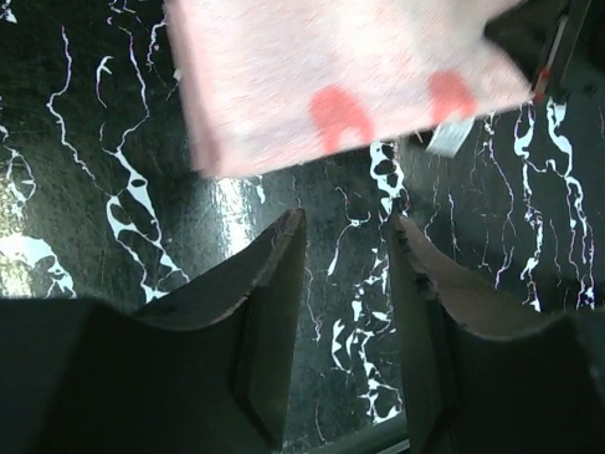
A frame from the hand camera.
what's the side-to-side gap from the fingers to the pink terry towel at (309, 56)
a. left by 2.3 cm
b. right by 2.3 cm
a. left by 2.3 cm
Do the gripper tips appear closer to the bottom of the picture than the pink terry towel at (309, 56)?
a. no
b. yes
b. yes
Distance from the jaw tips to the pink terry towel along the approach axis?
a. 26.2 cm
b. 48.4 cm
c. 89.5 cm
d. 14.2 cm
d. 14.2 cm
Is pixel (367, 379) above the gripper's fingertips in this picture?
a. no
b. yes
a. no
